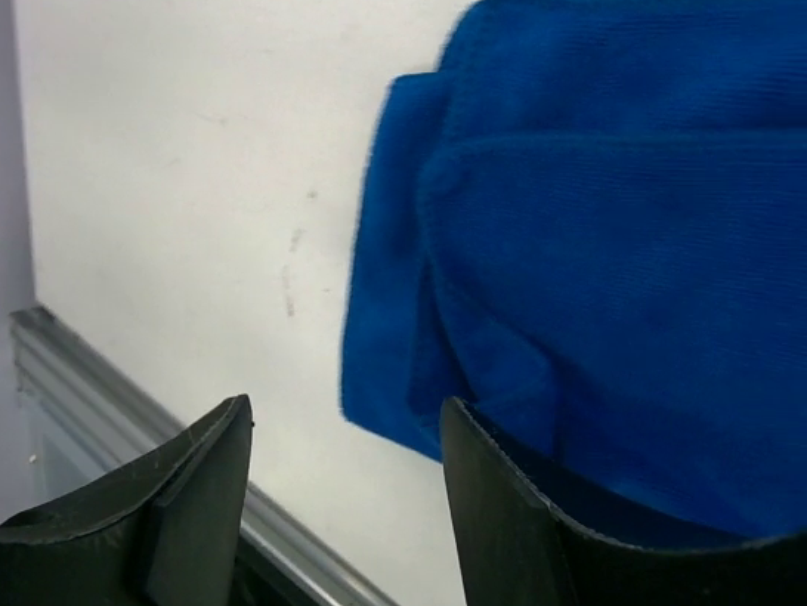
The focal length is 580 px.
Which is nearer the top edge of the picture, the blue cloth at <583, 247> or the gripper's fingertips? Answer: the blue cloth at <583, 247>
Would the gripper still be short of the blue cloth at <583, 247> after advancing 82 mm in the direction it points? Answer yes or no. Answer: no
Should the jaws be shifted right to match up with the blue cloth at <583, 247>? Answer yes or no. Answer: yes
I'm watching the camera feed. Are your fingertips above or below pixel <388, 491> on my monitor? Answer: above
